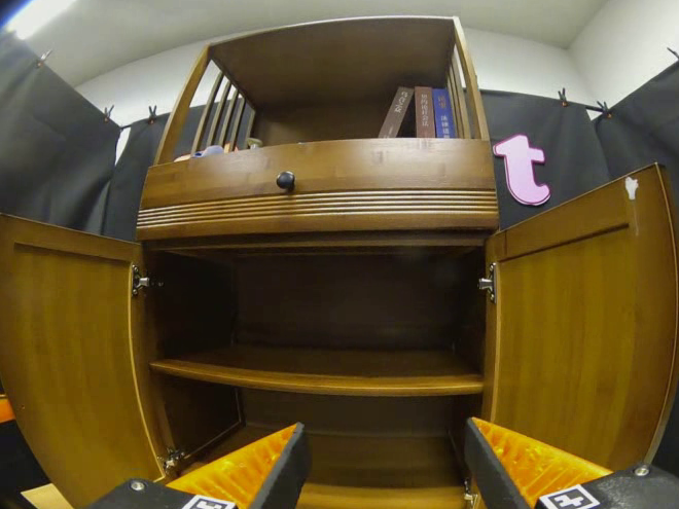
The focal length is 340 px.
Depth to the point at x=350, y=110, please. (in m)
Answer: Somewhere near 0.94 metres.
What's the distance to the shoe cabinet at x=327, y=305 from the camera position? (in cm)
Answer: 88 centimetres.
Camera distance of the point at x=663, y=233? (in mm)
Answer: Roughly 126 millimetres from the viewpoint.
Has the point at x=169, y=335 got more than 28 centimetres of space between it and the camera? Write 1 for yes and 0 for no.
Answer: 1
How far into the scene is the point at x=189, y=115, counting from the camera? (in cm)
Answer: Its depth is about 128 centimetres.
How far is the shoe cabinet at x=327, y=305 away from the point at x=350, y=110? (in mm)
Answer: Around 669 millimetres.
